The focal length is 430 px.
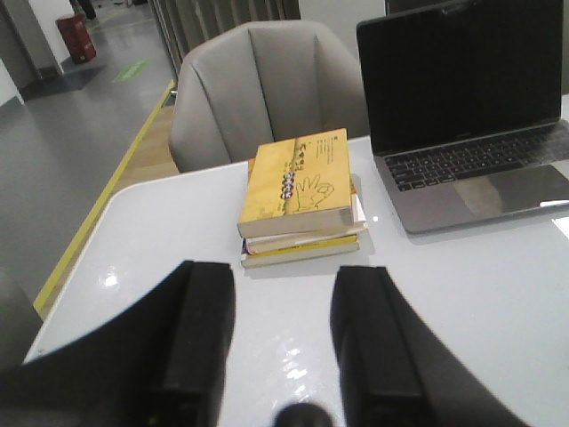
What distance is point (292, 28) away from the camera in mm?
1027

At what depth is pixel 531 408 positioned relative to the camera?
35.4cm

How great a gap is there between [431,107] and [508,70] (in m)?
0.123

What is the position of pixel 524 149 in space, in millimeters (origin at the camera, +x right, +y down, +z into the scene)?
(354, -65, 651)

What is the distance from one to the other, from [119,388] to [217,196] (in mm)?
682

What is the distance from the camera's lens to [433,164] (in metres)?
0.670

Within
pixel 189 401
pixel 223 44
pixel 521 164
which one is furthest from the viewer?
pixel 223 44

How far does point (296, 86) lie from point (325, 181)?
526 mm

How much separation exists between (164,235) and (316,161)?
0.854 ft

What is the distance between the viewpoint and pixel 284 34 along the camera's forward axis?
102.4cm

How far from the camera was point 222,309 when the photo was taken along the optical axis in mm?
96

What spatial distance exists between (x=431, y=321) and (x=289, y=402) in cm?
16.3

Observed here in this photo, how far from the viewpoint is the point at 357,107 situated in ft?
3.225

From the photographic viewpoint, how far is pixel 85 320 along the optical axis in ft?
1.804

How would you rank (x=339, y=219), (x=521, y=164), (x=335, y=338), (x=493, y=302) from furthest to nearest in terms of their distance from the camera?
1. (x=521, y=164)
2. (x=339, y=219)
3. (x=493, y=302)
4. (x=335, y=338)

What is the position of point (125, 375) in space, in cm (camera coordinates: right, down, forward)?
(-2.5, 2.8, 6.8)

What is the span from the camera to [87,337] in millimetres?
78

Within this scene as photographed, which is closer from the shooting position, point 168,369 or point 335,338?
point 168,369

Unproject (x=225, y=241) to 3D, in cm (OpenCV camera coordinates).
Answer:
(-8.7, 6.9, 63.0)

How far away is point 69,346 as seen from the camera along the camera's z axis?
7.5 centimetres

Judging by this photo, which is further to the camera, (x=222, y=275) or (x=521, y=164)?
(x=521, y=164)

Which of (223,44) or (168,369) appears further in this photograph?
(223,44)

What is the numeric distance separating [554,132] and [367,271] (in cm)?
69.4
